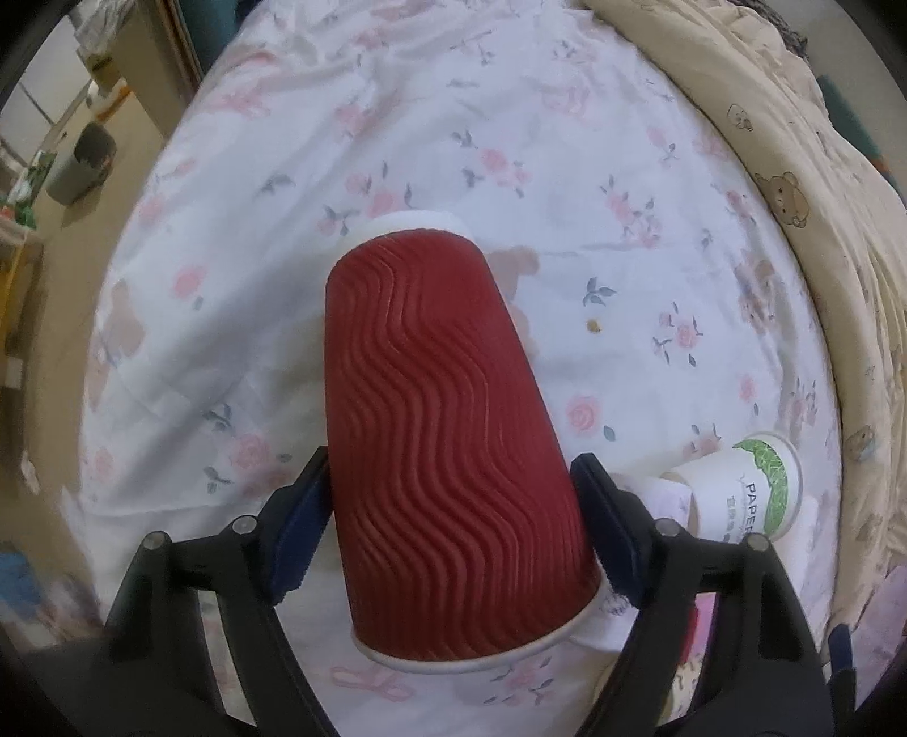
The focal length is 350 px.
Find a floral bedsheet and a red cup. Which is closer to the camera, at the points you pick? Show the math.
Floral bedsheet: at (567, 142), depth ≈ 18.8 cm
Red cup: at (448, 448), depth ≈ 8.2 cm
Comparison: 8.2 < 18.8
Closer: red cup
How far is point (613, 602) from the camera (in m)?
0.10
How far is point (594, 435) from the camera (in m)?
0.16
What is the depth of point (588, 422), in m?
0.17
